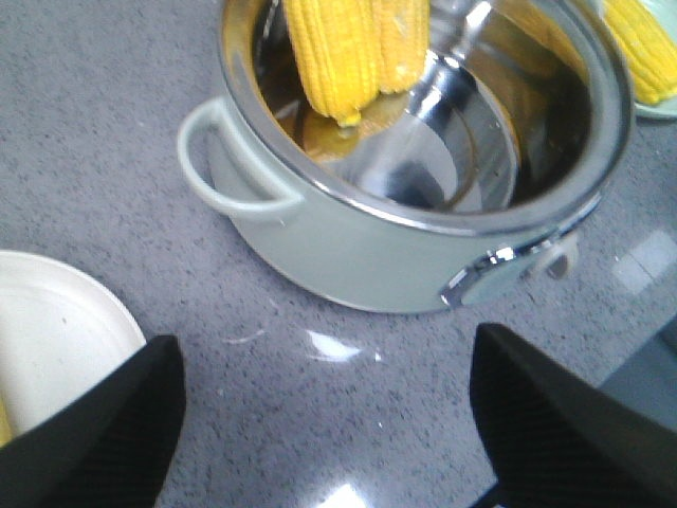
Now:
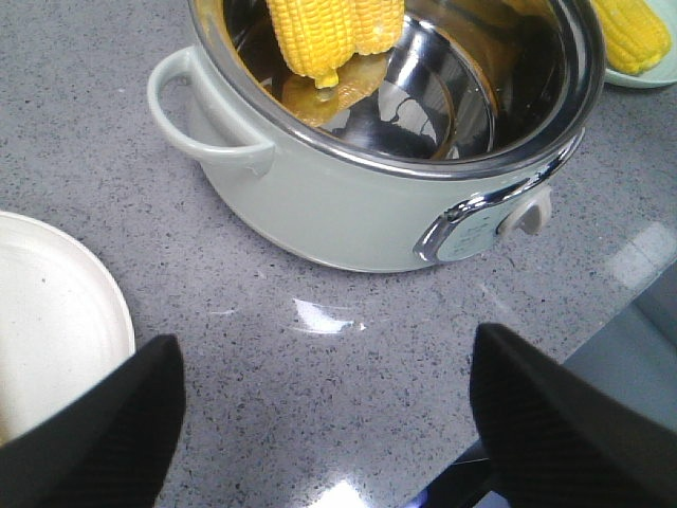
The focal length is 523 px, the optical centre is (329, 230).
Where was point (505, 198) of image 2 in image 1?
[532, 249]
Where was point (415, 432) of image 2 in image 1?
[436, 475]
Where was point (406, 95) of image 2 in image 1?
[427, 128]
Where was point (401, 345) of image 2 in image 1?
[421, 384]
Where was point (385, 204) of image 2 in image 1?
[411, 255]
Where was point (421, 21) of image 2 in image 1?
[446, 57]
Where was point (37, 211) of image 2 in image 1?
[57, 248]
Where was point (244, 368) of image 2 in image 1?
[265, 410]
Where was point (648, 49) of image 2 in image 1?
[669, 80]
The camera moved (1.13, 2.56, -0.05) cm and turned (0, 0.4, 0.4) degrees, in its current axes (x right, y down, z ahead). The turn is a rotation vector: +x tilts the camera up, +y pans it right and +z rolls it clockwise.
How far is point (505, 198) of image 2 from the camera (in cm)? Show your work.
Match in image 1: (532, 249)
Lens distortion: small
With the camera's turn undone = (532, 249) rotated by (0, -0.4, -0.4) degrees = (528, 248)
Disparity in y = 248 - 198 = 50 px
Pixels from centre = 248 - 230 = 18 px
Depth = (focal length · move down - pixels from centre · move ahead) / disparity = (523 · 2.56 - 18 · (-0.05)) / 50 = (1338.88 - (-0.9)) / 50 = 1339.78 / 50 = 26.8 cm
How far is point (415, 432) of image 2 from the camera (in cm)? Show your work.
Match in image 1: (436, 475)
Lens distortion: small
With the camera's turn undone = (436, 475) rotated by (0, -0.4, -0.4) degrees = (434, 474)
Disparity in y = 474 - 432 = 42 px
Pixels from centre = 474 - 230 = 244 px
Depth = (focal length · move down - pixels from centre · move ahead) / disparity = (523 · 2.56 - 244 · (-0.05)) / 42 = (1338.88 - (-12.2)) / 42 = 1351.08 / 42 = 32.2 cm
